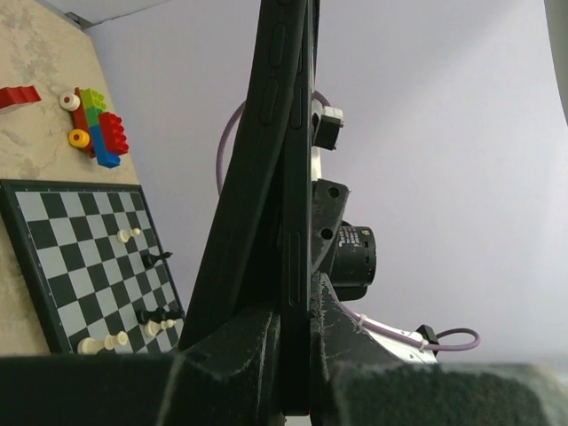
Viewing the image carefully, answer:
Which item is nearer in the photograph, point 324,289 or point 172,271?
point 324,289

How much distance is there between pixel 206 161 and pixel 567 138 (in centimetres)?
75.5

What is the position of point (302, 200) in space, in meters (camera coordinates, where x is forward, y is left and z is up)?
(0.104, -0.005, 0.003)

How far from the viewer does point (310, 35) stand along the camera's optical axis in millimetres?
107

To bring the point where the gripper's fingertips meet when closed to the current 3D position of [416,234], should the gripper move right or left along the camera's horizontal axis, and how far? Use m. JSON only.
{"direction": "right", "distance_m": 0.270}

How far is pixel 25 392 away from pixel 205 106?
32.40 inches

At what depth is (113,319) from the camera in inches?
21.92

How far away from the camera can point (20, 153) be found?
20.62 inches

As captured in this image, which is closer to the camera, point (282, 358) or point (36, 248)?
point (282, 358)

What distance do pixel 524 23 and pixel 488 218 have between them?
411 mm

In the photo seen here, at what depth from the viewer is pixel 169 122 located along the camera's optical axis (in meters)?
0.818

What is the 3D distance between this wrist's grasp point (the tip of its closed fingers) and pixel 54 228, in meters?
0.464

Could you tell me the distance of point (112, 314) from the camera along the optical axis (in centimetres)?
56.0

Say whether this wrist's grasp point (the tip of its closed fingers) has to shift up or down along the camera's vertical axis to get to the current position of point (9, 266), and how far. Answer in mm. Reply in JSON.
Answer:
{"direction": "down", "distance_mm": 34}

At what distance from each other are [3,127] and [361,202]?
1.921 ft

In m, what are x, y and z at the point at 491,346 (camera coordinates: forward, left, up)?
(0.756, -0.435, -0.281)

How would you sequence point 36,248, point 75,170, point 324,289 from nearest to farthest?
point 324,289
point 36,248
point 75,170

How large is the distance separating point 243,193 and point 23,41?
26.44 inches

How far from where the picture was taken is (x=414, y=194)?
30.32 inches

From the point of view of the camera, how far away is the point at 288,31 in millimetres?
102

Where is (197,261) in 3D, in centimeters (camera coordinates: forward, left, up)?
(82.0, 17.9, -10.2)

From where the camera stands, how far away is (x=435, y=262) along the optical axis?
76.8cm

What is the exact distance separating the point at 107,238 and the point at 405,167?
560mm

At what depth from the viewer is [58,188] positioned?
0.538 metres

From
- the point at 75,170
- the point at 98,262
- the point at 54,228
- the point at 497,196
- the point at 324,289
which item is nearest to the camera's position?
the point at 324,289

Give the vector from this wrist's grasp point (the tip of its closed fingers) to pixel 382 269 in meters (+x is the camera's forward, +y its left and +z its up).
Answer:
(0.632, -0.199, -0.092)

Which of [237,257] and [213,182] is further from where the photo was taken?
[213,182]
